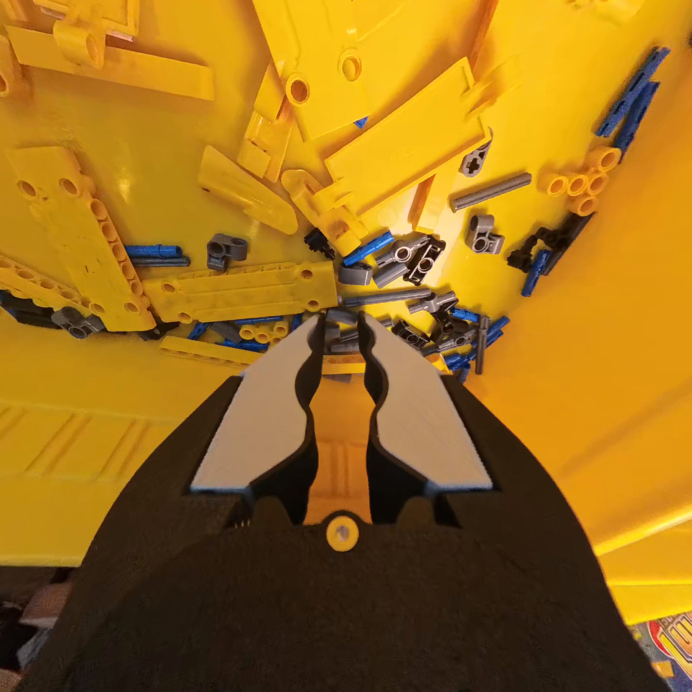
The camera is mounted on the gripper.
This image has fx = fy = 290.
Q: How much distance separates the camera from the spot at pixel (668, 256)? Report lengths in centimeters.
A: 10.3 cm.
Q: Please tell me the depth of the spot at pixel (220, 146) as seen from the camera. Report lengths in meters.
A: 0.100 m.
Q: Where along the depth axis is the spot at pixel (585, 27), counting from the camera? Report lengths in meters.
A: 0.087 m.
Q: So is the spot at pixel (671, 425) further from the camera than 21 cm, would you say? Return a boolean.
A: False
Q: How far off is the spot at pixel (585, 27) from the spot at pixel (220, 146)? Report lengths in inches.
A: 4.7 in.
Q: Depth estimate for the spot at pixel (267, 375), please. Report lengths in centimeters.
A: 9.5 cm.
